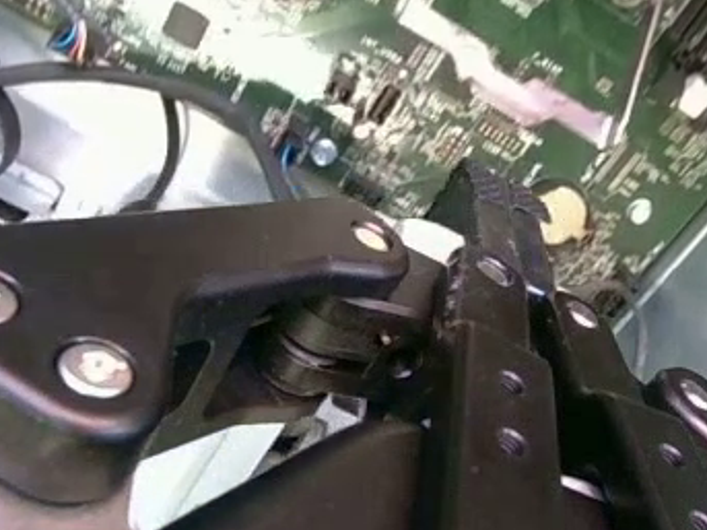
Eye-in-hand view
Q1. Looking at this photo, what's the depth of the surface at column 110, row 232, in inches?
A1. Approximately 3.5 inches.

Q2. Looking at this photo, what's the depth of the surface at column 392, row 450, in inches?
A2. 3.2 inches.

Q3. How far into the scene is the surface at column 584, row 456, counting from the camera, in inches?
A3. Approximately 3.9 inches.

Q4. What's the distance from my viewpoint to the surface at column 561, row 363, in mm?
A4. 115 millimetres or so.

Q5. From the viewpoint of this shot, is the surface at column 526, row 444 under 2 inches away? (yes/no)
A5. no

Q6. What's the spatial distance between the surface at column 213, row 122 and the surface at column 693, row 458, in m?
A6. About 0.201 metres, straight-line.

